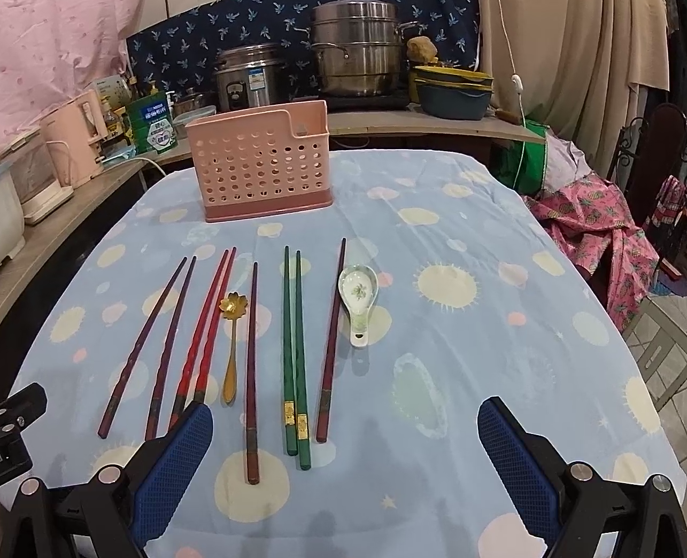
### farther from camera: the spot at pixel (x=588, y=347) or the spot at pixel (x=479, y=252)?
The spot at pixel (x=479, y=252)

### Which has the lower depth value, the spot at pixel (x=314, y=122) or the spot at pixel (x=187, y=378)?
The spot at pixel (x=187, y=378)

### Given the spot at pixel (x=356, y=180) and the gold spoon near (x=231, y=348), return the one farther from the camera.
The spot at pixel (x=356, y=180)

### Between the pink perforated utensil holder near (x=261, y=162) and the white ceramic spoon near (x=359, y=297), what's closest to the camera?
The white ceramic spoon

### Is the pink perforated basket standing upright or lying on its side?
The pink basket is standing upright.

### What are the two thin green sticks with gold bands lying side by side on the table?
A pair of green chopsticks

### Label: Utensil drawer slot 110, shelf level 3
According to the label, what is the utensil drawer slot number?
The utensil drawer slot number is 110.

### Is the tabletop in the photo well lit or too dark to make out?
Well lit

